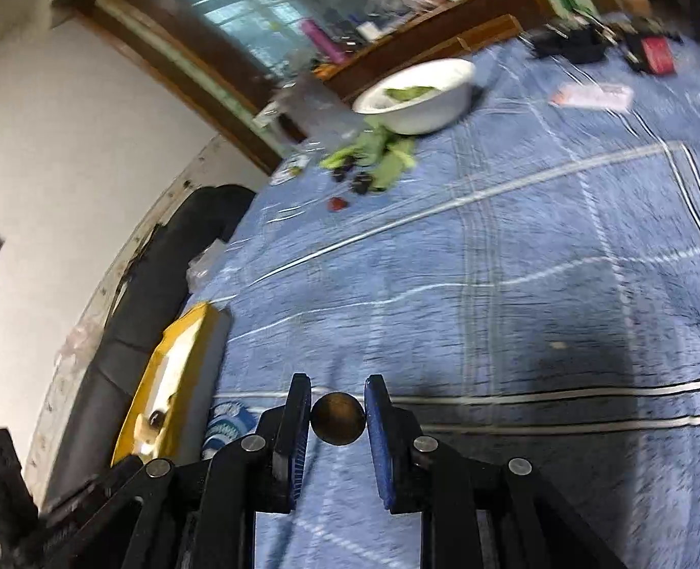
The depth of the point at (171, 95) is 1.300 m.
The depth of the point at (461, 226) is 0.210 m.
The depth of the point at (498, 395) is 0.130 m.
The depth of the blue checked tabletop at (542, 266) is 0.150 m.
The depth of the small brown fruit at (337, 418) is 0.110 m.
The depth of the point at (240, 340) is 0.330 m.
